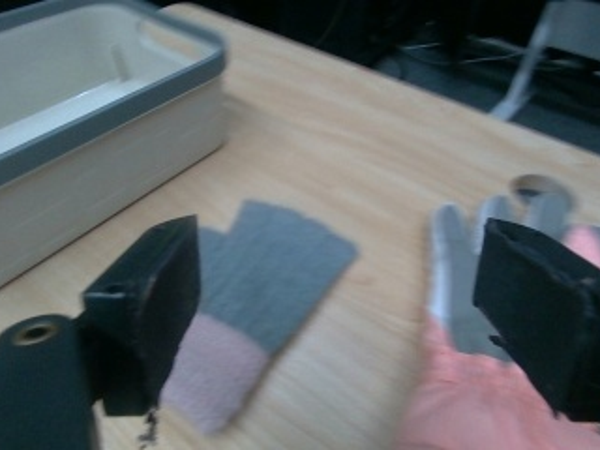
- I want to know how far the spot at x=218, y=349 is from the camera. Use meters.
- ~0.229 m.
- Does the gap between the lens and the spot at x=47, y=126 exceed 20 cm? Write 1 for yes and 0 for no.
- 1
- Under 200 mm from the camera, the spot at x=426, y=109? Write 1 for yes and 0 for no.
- 0
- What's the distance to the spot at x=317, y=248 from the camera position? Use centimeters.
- ~27.7 cm.
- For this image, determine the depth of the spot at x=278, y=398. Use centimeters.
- ~22.1 cm.
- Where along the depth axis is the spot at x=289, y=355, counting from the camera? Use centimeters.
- ~23.7 cm.
